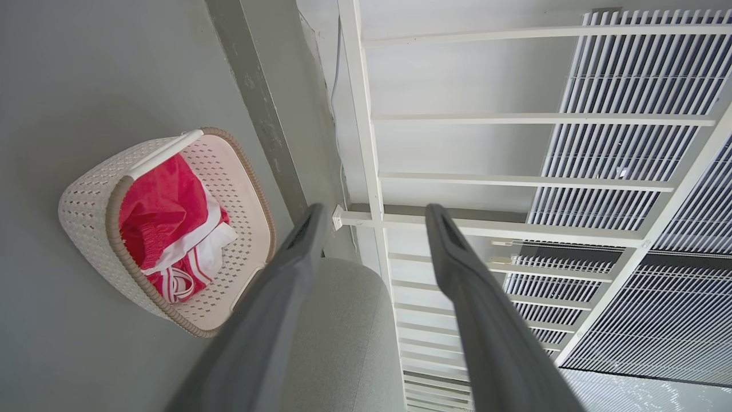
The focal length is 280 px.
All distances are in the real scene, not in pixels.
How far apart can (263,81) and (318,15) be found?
1.183 feet

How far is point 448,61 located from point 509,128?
30.9 centimetres

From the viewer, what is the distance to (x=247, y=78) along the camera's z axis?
615 millimetres

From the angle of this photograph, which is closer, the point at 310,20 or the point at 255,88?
the point at 255,88

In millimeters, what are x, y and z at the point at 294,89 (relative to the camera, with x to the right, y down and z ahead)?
(-183, -280, 729)

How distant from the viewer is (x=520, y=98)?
2.873 feet

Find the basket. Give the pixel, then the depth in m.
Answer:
(86, 199), 0.288 m

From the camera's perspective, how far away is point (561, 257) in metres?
0.97

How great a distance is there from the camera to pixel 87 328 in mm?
362

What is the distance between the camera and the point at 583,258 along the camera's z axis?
0.95 metres

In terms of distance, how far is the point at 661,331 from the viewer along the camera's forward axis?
1.11m

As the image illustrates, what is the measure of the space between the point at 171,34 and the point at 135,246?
36.2 cm

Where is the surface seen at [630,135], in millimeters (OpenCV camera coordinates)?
(683, -157, 690)

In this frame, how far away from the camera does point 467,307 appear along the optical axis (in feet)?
0.23

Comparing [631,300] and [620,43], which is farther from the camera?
[631,300]

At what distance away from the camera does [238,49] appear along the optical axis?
578 millimetres

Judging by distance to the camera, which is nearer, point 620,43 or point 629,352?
point 620,43

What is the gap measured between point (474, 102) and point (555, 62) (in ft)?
0.79
